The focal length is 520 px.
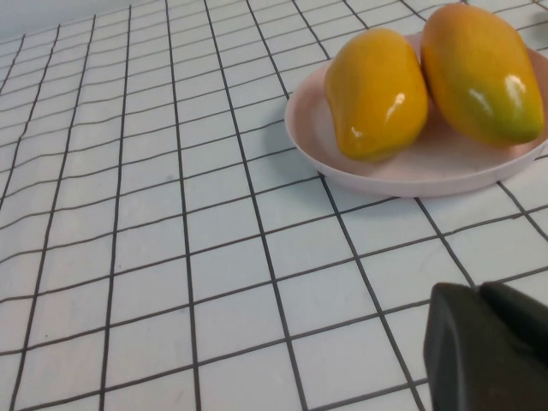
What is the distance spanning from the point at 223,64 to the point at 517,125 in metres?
0.302

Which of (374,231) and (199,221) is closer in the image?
(374,231)

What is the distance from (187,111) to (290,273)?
221mm

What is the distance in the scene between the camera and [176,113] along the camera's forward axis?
1.500 ft

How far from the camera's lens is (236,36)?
551 millimetres

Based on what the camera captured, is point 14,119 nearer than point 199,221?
No

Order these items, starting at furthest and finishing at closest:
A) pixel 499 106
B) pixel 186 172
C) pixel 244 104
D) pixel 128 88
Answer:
pixel 128 88 > pixel 244 104 > pixel 186 172 > pixel 499 106

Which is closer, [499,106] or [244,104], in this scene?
[499,106]

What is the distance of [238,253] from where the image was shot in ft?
1.034

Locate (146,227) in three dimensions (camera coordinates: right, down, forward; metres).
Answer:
(-0.084, 0.010, 0.351)

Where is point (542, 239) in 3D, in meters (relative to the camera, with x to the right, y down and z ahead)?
(0.143, 0.014, 0.275)

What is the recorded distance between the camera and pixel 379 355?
24.5 centimetres

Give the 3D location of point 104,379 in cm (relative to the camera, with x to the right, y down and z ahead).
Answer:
(-8.6, 8.7, 26.9)

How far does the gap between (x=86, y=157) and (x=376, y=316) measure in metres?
0.286

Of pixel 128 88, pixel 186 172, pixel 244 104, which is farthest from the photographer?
pixel 128 88

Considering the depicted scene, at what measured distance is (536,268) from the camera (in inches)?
10.34

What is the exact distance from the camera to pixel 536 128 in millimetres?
292

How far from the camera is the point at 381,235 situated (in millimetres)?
300

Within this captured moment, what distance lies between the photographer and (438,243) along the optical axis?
0.288 metres

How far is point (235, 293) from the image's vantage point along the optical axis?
29.3 cm

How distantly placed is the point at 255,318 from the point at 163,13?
49.7cm

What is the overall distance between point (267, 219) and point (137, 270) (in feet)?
0.286

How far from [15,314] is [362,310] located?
0.685ft
